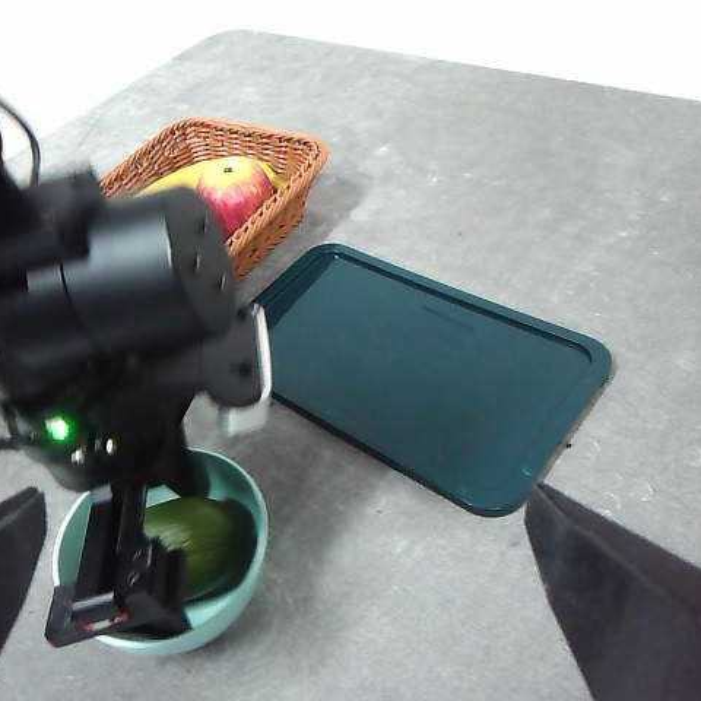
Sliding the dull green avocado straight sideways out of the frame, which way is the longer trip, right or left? right
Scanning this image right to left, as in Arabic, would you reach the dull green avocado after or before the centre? after
